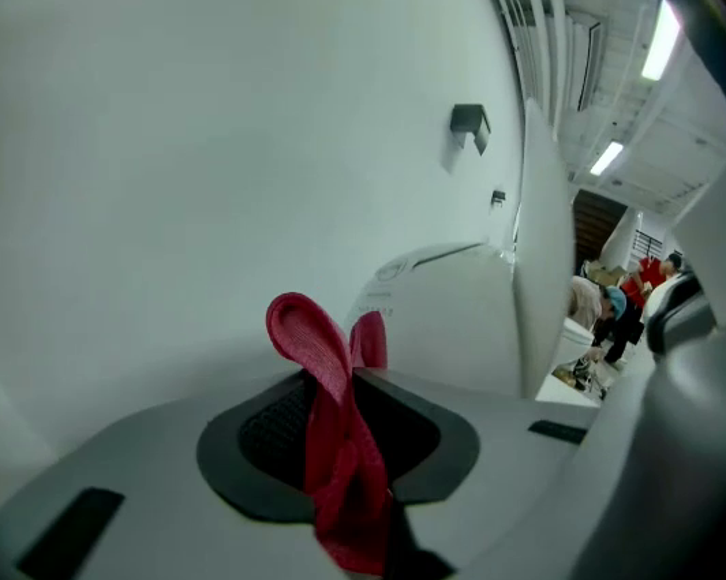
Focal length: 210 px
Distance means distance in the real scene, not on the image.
Measure the point at [302, 262] to the point at [476, 112], straight line. Tell me briefly. -> It comes to 73.2 centimetres.
Compare the depth of the point at [169, 374] and the point at [224, 385]; which is closer to the camera? Tell me briefly. -> Should be the point at [169, 374].
Which is the far one, the point at [330, 377] or the point at [190, 399]? Tell me briefly. -> That's the point at [190, 399].
